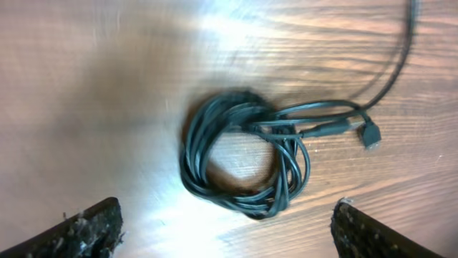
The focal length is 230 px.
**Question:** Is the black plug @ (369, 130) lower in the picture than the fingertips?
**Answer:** No.

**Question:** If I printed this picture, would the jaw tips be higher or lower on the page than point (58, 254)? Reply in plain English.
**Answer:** The jaw tips are higher in the picture.

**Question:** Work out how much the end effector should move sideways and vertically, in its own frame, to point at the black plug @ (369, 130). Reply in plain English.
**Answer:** To line the gripper up with the black plug @ (369, 130) in its own frame, it should move 135 millimeters to the right and 26 millimeters down.

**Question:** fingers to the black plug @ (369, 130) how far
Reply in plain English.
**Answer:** The separation between the fingertips and the black plug @ (369, 130) measures 189 millimeters.

